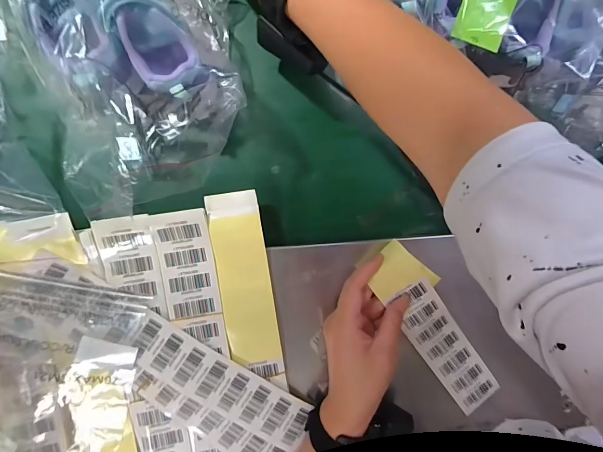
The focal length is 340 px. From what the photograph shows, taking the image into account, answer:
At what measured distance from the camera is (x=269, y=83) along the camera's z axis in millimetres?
381

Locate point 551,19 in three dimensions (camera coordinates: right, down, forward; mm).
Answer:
(260, -215, 327)

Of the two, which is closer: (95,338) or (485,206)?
(485,206)

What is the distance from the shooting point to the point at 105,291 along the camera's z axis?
35.0cm

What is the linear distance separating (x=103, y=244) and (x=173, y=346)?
0.392ft

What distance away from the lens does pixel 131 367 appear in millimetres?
354

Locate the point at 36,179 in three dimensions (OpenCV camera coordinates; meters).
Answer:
(-0.243, -0.043, 0.348)

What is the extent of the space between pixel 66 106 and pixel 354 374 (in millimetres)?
346

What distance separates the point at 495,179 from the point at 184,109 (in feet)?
0.903

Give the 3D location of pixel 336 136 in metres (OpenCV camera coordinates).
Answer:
(0.041, -0.101, 0.381)

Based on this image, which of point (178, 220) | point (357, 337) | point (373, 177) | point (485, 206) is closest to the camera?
point (485, 206)

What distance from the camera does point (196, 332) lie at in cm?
35.5

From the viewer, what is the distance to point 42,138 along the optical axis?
1.253 feet

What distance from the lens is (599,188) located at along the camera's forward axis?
15.3 cm

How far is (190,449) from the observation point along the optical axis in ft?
1.189

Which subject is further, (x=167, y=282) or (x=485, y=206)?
(x=167, y=282)

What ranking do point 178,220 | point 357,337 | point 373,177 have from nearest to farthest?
1. point 357,337
2. point 178,220
3. point 373,177

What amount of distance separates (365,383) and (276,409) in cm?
11.0

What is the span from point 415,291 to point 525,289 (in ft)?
0.560

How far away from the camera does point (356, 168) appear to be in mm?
385

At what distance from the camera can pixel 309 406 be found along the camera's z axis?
1.193ft

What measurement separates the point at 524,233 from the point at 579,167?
0.044m
